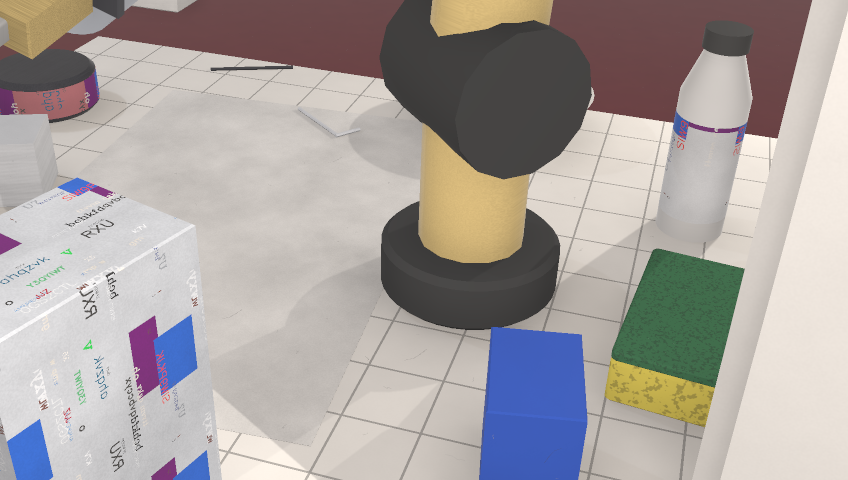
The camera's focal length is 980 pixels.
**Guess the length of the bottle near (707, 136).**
Maybe 5.9 inches.

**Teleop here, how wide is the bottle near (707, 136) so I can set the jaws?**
It measures about 1.8 inches.

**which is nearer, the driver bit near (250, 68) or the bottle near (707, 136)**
Pretty sure it's the bottle.

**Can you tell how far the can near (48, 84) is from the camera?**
30.9 inches or so.

